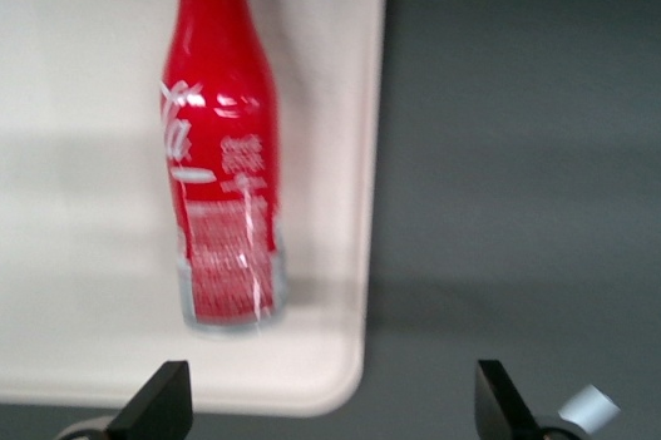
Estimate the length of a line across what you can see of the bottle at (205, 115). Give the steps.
Physical size: about 4.9 cm
Edges: (163, 119), (276, 109)
Apparent size = sqrt((276 - 163)^2 + (119 - 109)^2) = 113 px
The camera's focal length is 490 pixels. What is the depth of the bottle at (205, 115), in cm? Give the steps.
Distance = focal length * physical size / apparent size = 490 * 4.9 / 113 = 21.2 cm
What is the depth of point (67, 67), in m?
0.247
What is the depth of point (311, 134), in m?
0.255
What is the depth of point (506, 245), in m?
0.272
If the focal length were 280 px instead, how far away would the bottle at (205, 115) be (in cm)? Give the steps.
Distance = focal length * physical size / apparent size = 280 * 4.9 / 113 = 12.1 cm
